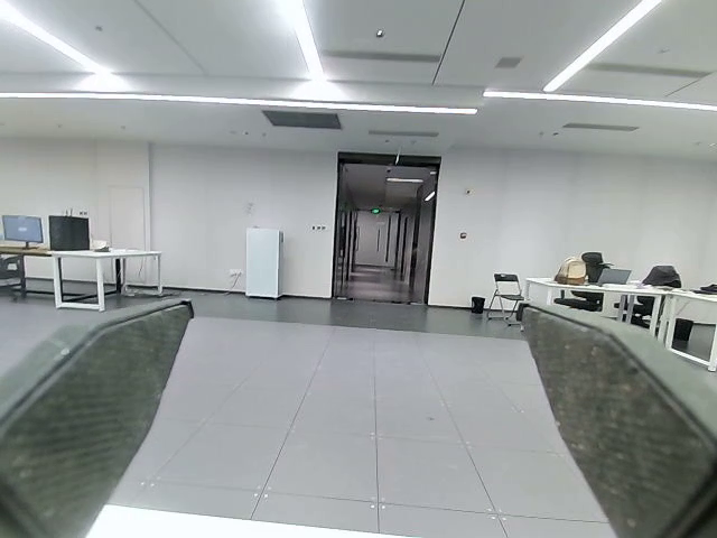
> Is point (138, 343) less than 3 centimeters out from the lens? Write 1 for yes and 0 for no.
0
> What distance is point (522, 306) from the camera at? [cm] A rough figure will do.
The camera is 9 centimeters from point (522, 306).
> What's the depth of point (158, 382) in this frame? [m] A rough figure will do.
Depth: 0.08 meters.
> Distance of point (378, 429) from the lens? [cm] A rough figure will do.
170 centimeters.
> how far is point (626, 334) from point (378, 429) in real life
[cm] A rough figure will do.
Close to 179 centimeters.
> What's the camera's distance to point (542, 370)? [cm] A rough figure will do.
9 centimeters from the camera.
